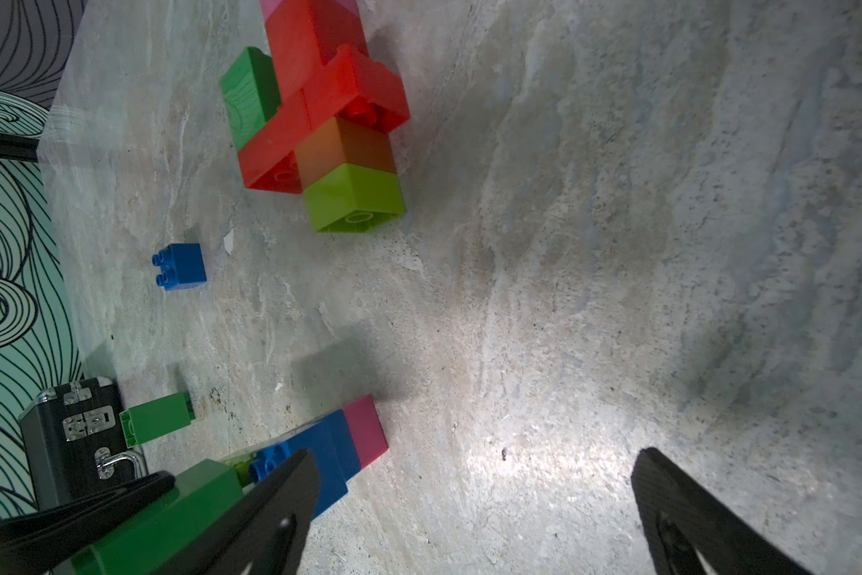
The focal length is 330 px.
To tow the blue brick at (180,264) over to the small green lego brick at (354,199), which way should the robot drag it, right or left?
right

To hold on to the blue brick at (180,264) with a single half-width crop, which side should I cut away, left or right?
right

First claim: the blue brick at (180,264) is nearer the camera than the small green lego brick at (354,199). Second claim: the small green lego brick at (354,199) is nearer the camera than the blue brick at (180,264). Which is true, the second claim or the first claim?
the second claim

